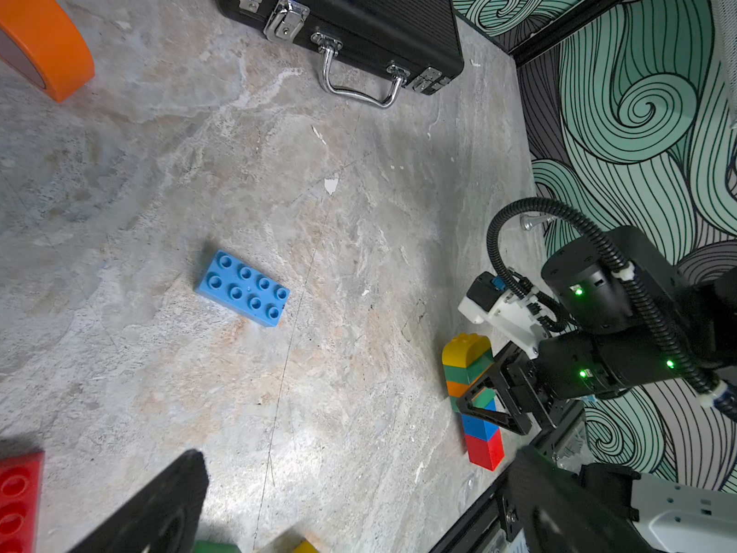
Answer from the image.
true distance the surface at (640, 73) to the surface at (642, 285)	62 centimetres
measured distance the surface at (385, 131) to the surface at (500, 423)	35 centimetres
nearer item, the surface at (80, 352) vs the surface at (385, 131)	the surface at (80, 352)
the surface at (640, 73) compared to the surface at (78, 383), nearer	the surface at (78, 383)
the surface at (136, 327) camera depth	20 centimetres
